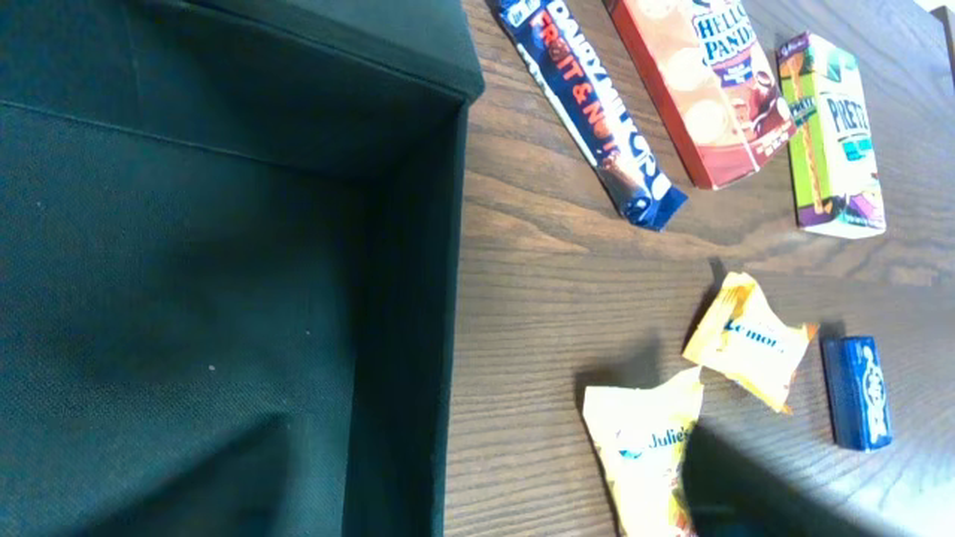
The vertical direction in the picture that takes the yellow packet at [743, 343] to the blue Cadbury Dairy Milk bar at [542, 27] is up.
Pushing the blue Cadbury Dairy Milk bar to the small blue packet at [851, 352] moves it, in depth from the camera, farther
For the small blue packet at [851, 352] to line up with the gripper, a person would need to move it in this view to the left.
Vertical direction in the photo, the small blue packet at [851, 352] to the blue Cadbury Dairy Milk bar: up.
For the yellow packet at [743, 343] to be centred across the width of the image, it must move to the left.
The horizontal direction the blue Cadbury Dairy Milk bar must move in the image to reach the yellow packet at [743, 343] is right.
